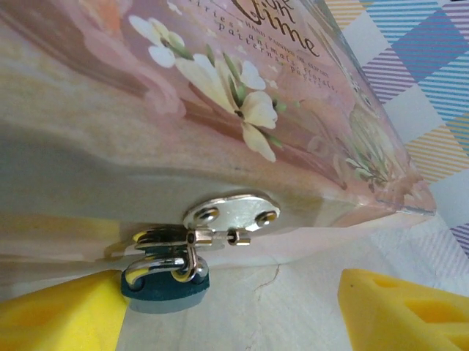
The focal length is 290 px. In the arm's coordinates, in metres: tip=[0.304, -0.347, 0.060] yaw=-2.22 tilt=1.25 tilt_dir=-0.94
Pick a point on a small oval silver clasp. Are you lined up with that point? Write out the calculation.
Small oval silver clasp: at (231, 211)
Spot straight below the gripper: (169, 310)
Error right in the image ~ -0.029 m (measured in the arm's xy plane; from this camera angle, the point appears right of the landing spot)
Error up in the image ~ 0.000 m
Image right, in the arm's axes = (cos(yaw), sin(yaw)) = (cos(-2.22), sin(-2.22)) = (-0.605, -0.797)
Image up, in the arm's axes = (-sin(yaw), cos(yaw)) = (0.797, -0.605)
Move = error right * image right + error up * image up = -0.029 * (-0.605, -0.797) + 0.000 * (0.797, -0.605) = (0.018, 0.023) m
New position = tip + move = (0.304, -0.347) + (0.018, 0.023) = (0.322, -0.324) m
Length of the move = sqrt(0.018**2 + 0.023**2) = 0.029 m
Lined up (within 0.02 m)? 0.029 >= 0.02, so no
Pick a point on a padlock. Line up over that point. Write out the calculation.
Padlock: at (165, 286)
Spot straight below the gripper: (169, 310)
Error right in the image ~ -0.023 m
Error up in the image ~ -0.005 m (measured in the arm's xy plane; from this camera angle, the point appears above the landing spot)
Image right, in the arm's axes = (cos(yaw), sin(yaw)) = (cos(-2.22), sin(-2.22)) = (-0.605, -0.797)
Image up, in the arm's axes = (-sin(yaw), cos(yaw)) = (0.797, -0.605)
Move = error right * image right + error up * image up = -0.023 * (-0.605, -0.797) + (-0.005) * (0.797, -0.605) = (0.010, 0.021) m
New position = tip + move = (0.304, -0.347) + (0.010, 0.021) = (0.314, -0.326) m
Length of the move = sqrt(0.010**2 + 0.021**2) = 0.023 m
Lined up before the move (within 0.02 m)? 0.023 >= 0.02, so no
